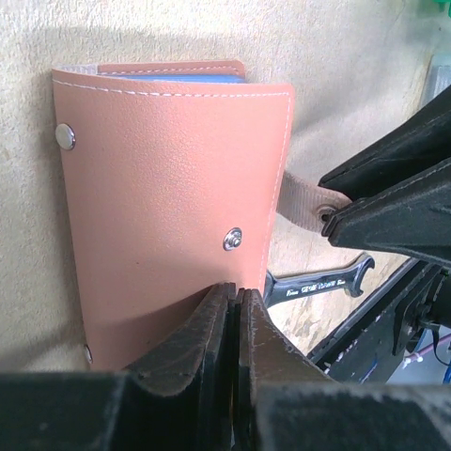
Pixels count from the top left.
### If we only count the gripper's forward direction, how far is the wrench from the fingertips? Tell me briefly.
Something like 1.8 in.

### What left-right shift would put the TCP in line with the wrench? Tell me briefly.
Approximately 0.9 in to the right.

